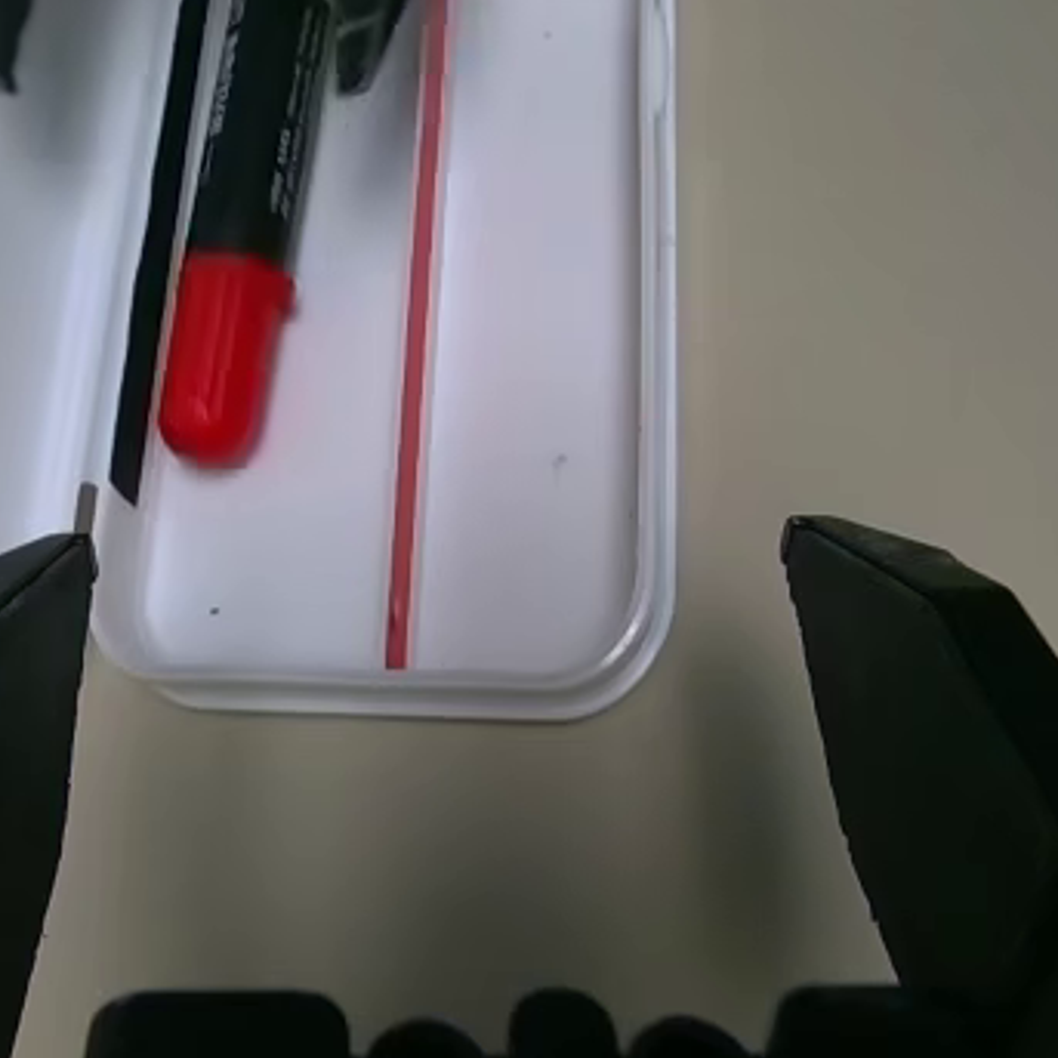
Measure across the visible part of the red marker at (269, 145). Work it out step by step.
Physical size ≈ 1.7 cm
Opposite edges: (208, 134), (308, 153)
Apparent size = √((308 − 208)² + (153 − 134)²) = 102 px
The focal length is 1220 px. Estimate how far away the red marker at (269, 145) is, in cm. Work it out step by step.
Depth = focal length × physical size / apparent size = 1220 × 1.7 / 102 = 20.3 cm
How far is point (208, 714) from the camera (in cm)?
18.4
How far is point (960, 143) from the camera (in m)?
0.18
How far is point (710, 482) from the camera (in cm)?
17.5
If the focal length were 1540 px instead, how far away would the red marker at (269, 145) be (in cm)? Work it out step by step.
Depth = focal length × physical size / apparent size = 1540 × 1.7 / 102 = 25.7 cm
